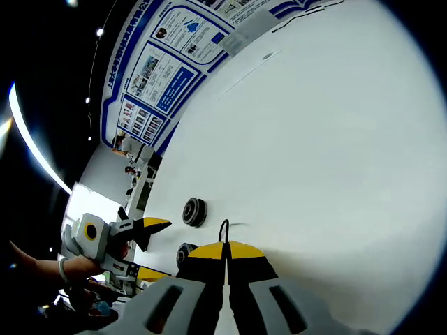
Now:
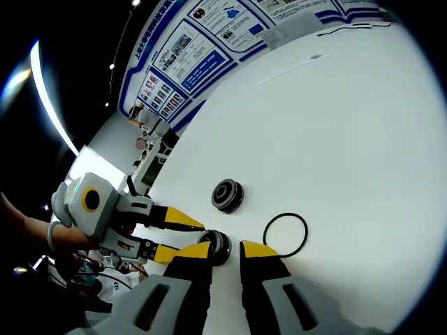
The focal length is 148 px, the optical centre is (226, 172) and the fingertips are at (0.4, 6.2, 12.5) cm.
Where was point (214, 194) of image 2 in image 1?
[183, 212]
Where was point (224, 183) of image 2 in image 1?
[189, 202]
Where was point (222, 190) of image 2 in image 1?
[188, 208]
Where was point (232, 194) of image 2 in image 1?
[195, 211]
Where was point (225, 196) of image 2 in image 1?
[190, 213]
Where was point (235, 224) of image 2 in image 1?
[204, 236]
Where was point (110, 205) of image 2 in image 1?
[105, 234]
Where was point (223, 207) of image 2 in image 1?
[190, 223]
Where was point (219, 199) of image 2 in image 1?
[186, 216]
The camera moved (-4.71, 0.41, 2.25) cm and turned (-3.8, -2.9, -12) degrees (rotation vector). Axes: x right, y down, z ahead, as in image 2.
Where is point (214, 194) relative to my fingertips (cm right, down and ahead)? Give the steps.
Match in image 1: (183, 212)
Lens distortion: too large to triangulate
Estimated depth ≈ 19.8 cm
Right of the camera = (x - centre x) * depth / focal length = (214 - 226) * 19.8 / 148 = -1.6 cm
Down from the camera = (y - centre y) * depth / focal length = (194 - 172) * 19.8 / 148 = 2.9 cm
Offset = (right, down, depth) - fingertips = (-1.6, 2.9, 19.8) - (0.4, 6.2, 12.5) = (-2.0, -3.3, 7.3) cm
Is that point where the fingertips would close? no
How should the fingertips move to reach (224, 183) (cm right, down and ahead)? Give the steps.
Match in image 1: (189, 202)
Lens distortion: small
With the camera's turn undone = (189, 202) rotated by (3.8, 2.9, 12) degrees = (193, 184)
Disparity in x = 193 - 224 = -31 px
Pixels from centre = 193 - 226 = -33 px
Depth = (focal length * move right - pixels from centre * move ahead) / disparity = (148 * (-4.71) - (-33) * 2.25) / (-31) = (-697.08 - (-74.25)) / (-31) = -622.83 / (-31) = 20.1 cm
Right of the camera = (x - centre x) * depth / focal length = (224 - 226) * 20.1 / 148 = -0.3 cm
Down from the camera = (y - centre y) * depth / focal length = (183 - 172) * 20.1 / 148 = 1.5 cm
Offset = (right, down, depth) - fingertips = (-0.3, 1.5, 20.1) - (0.4, 6.2, 12.5) = (-0.7, -4.7, 7.6) cm
Is that point where the fingertips would close? no
